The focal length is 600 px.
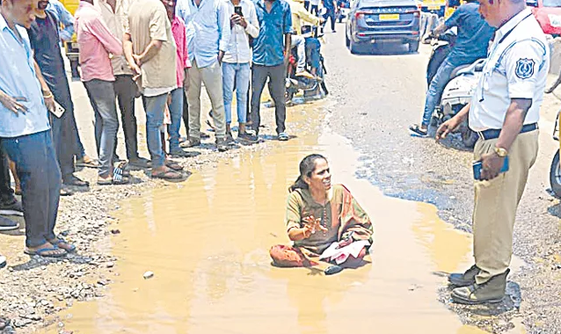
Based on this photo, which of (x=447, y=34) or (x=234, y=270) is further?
(x=447, y=34)

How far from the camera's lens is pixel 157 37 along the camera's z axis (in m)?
6.64

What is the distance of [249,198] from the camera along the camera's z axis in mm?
6504

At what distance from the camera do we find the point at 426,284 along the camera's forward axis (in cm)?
452

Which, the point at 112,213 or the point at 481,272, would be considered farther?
the point at 112,213

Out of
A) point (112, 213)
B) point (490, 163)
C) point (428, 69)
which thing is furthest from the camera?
point (428, 69)

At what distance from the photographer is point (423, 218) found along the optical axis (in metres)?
5.82

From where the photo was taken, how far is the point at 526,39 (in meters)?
3.69

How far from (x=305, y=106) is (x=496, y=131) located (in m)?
7.47

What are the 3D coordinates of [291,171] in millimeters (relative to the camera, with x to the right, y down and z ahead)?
(133, 59, 7337)

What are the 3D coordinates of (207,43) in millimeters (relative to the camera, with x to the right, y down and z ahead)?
(-945, -1608, 7903)

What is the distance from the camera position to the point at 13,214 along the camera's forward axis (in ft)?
19.5

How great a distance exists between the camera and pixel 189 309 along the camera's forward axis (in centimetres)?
419

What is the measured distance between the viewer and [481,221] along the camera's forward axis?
404cm

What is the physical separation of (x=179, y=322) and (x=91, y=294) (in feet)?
2.64

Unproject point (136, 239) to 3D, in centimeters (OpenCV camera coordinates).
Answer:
(-130, 66, 545)

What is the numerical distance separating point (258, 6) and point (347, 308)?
5394 mm

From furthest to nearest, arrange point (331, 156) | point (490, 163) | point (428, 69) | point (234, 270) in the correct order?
point (428, 69)
point (331, 156)
point (234, 270)
point (490, 163)

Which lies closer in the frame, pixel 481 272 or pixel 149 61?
pixel 481 272

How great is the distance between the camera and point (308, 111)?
426 inches

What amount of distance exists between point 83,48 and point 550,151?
586 centimetres

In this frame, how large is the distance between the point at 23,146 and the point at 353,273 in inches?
106

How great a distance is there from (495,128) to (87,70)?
4.45m
